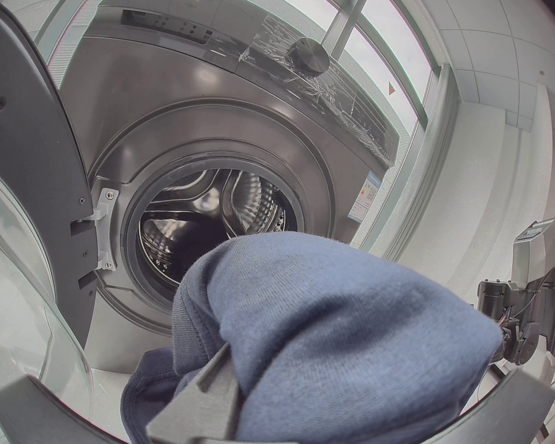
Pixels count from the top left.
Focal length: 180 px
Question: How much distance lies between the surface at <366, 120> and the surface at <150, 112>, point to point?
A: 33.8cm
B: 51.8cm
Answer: A

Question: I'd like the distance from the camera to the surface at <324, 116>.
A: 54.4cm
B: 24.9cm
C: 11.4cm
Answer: B

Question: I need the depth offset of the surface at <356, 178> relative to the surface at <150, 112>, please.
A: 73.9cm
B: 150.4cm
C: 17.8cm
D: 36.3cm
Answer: C

